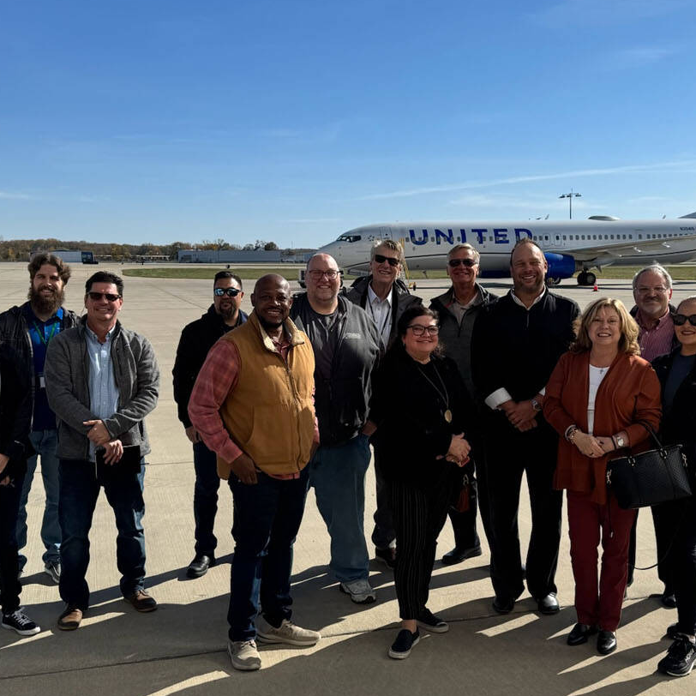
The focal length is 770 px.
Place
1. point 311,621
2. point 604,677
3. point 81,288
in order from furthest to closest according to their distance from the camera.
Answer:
point 81,288 > point 311,621 > point 604,677

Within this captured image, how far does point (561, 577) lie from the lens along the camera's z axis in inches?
185

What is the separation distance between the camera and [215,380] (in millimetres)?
3669

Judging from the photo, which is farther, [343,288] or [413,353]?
[343,288]

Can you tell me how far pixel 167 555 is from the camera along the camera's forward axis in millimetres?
5146

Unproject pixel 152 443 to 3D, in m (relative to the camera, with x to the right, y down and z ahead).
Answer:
(-2.00, 0.98, 8.05)

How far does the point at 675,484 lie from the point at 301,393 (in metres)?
1.85

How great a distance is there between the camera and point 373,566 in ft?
16.6

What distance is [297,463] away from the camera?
3.80 m

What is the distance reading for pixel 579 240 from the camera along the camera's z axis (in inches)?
1669

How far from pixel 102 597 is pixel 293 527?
1.37 meters

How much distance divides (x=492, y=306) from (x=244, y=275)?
185 feet

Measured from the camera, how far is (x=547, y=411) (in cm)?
401

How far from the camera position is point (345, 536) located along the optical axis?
4.50 m

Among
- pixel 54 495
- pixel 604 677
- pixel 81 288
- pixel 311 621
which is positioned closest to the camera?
pixel 604 677

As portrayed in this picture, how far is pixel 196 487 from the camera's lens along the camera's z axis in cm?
500

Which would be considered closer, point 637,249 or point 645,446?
point 645,446

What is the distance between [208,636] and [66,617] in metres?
0.77

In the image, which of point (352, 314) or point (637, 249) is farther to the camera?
point (637, 249)

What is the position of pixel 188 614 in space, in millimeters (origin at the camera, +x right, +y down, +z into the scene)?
(-881, 1475, 4307)

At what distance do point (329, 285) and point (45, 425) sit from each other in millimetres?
1973

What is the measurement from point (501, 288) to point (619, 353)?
31965 millimetres

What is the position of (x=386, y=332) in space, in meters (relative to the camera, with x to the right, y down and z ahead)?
(0.26, -0.11, 5.13)
